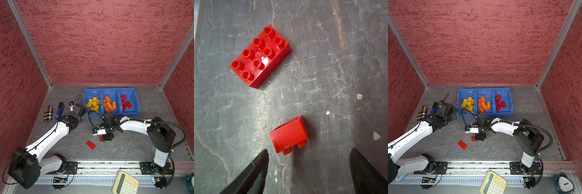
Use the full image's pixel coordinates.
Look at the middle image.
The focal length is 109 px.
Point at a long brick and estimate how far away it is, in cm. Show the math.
Position in the image: (260, 56)
Opposite edges: (241, 79), (282, 36)
Apparent size = √((282 − 241)² + (79 − 36)²) = 59 px
True size ≈ 6.1 cm
Depth = focal length × true size / apparent size = 109 × 6.1 / 59 = 11.3 cm
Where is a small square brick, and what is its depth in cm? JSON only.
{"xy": [288, 135], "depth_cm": 10.1}
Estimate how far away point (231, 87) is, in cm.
13.7
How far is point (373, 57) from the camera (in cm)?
13.9
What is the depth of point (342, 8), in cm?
14.4
